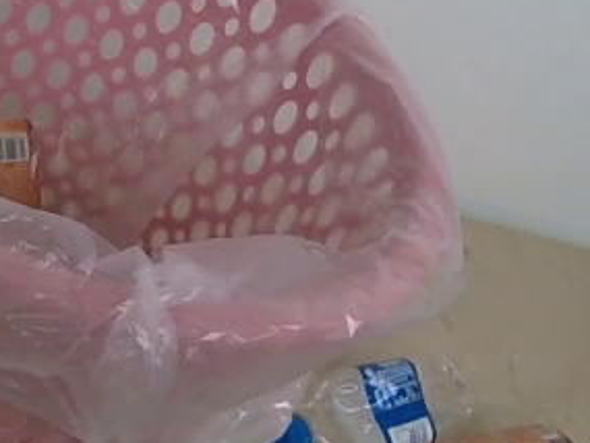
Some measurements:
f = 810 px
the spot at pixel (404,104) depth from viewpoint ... 12.9 inches.
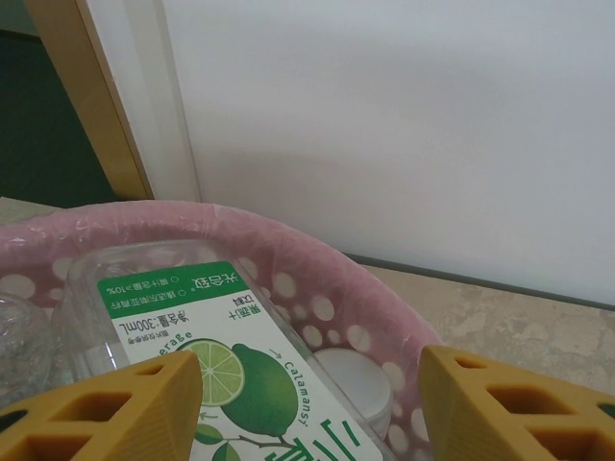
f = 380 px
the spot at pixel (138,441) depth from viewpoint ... 2.5 inches.
